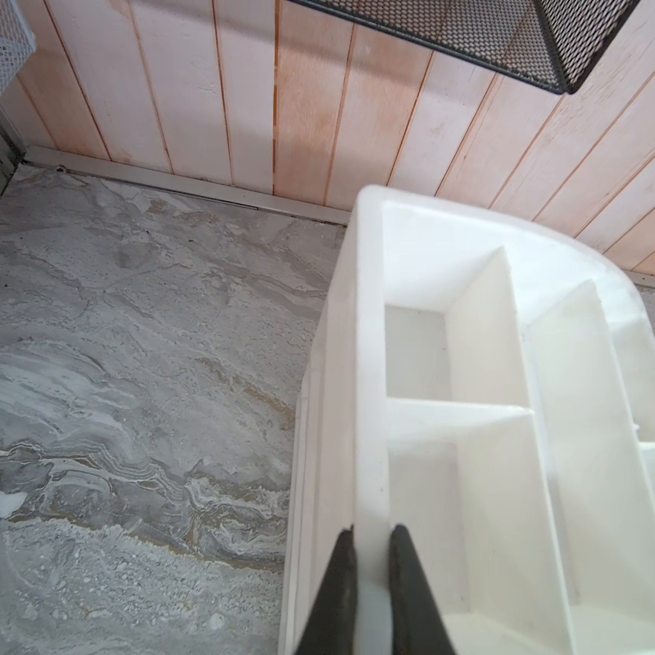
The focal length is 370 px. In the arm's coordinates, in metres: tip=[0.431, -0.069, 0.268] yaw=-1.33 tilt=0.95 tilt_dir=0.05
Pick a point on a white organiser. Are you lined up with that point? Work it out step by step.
White organiser: pixel (482, 237)
Where the gripper would land if lowered vertically: (373, 543)
Error right in the picture ≈ 0.053 m
Error up in the picture ≈ 0.113 m
Picture right, in the arm's axes = (cos(yaw), sin(yaw)) = (cos(-1.33), sin(-1.33)) = (0.238, -0.971)
Picture up, in the arm's axes = (-sin(yaw), cos(yaw)) = (0.971, 0.238)
Move = error right × picture right + error up × picture up = 0.053 × (0.238, -0.971) + 0.113 × (0.971, 0.238) = (0.122, -0.025) m
Goal = tip + move = (0.431, -0.069) + (0.122, -0.025) = (0.553, -0.094) m
Distance to move = √(0.122² + (-0.025)²) = 0.125 m
Lined up (within 0.02 m)? 0.125 ≥ 0.02, so no
